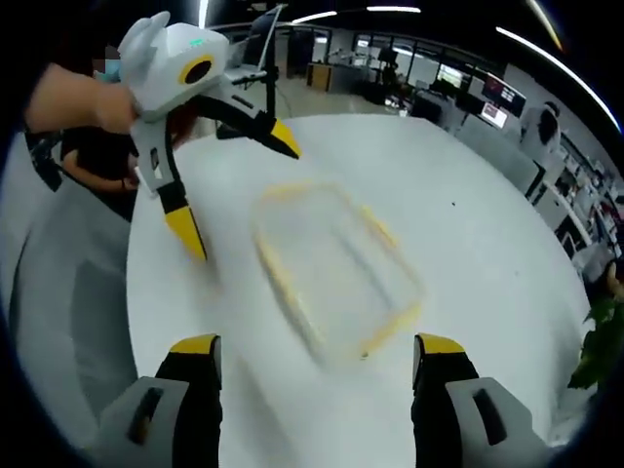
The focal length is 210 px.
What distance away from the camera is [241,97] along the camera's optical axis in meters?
0.159

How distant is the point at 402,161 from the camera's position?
448 mm

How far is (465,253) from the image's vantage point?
0.283 m

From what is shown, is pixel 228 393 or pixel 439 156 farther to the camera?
pixel 439 156

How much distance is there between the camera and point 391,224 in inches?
12.04

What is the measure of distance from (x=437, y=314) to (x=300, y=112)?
3.131 metres

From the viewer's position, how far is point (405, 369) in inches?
6.86

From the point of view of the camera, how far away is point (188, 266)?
0.228m

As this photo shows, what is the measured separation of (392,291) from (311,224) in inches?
5.56

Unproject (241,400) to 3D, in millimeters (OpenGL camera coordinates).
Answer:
(-71, -155, -144)

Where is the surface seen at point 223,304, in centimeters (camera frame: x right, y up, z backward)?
(-10.1, -7.3, -20.5)

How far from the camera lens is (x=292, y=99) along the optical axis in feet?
10.094

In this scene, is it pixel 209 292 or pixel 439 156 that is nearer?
pixel 209 292

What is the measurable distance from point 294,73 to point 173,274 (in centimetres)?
573.6

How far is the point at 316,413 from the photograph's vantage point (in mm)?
143

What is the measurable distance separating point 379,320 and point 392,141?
51.3 cm

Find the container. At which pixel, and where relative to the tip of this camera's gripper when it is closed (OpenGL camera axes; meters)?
(336, 268), offset (0.015, 0.019, -0.121)

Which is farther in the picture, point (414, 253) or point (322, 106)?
point (322, 106)
